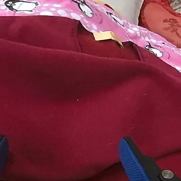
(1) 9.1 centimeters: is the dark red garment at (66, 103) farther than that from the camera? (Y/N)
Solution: Y.
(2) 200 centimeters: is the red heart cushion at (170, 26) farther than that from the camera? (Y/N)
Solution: N.
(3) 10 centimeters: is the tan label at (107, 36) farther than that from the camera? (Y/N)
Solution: Y.
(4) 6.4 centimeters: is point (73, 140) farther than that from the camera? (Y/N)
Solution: Y.
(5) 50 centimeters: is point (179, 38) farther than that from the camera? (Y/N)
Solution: Y.
